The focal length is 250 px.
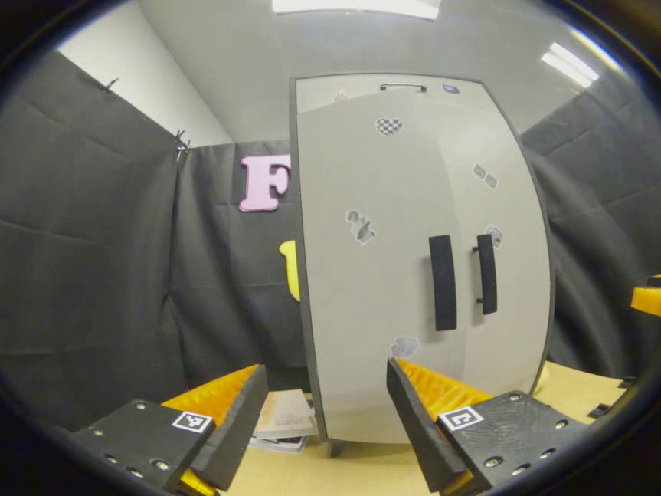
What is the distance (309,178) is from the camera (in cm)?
42.8

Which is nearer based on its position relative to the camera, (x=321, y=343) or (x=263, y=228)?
(x=321, y=343)

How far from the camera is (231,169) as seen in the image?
108.9 centimetres

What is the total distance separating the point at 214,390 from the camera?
0.315 feet

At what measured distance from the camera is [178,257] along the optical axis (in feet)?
3.069

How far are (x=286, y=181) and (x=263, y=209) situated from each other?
0.193m

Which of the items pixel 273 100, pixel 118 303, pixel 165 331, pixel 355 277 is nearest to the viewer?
pixel 355 277

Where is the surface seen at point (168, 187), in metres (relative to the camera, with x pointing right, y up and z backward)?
(-0.777, 0.326, -0.952)

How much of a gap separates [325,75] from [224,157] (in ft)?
2.646

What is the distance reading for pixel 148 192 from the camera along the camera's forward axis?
81.3 cm

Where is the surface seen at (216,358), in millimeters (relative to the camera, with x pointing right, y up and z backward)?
(-493, -554, -887)

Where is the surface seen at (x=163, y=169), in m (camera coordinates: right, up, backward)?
(-0.802, 0.424, -0.921)

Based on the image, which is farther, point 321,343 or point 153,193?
point 153,193

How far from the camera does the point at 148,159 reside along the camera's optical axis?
31.71 inches

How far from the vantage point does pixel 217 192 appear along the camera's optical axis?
104.5 centimetres

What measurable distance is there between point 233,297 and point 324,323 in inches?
27.27

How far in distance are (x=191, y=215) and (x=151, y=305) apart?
49.5 centimetres

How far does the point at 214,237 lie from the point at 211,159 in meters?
0.488

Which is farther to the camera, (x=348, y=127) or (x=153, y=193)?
(x=153, y=193)

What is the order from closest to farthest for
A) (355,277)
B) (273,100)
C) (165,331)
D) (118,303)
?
(355,277) → (118,303) → (165,331) → (273,100)

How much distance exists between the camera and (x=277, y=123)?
2.598m

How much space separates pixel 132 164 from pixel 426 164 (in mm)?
1063

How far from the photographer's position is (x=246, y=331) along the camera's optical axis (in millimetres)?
931
